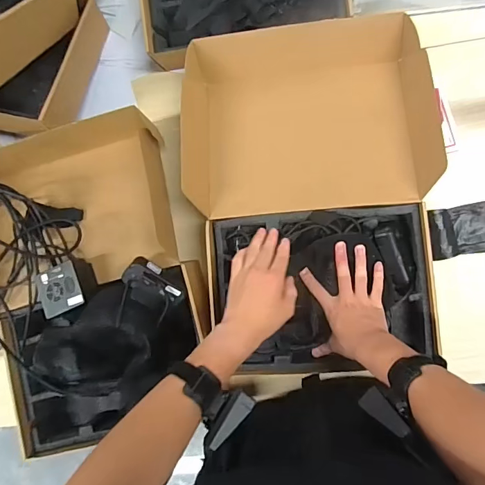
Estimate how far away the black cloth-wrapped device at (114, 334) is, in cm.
65.9
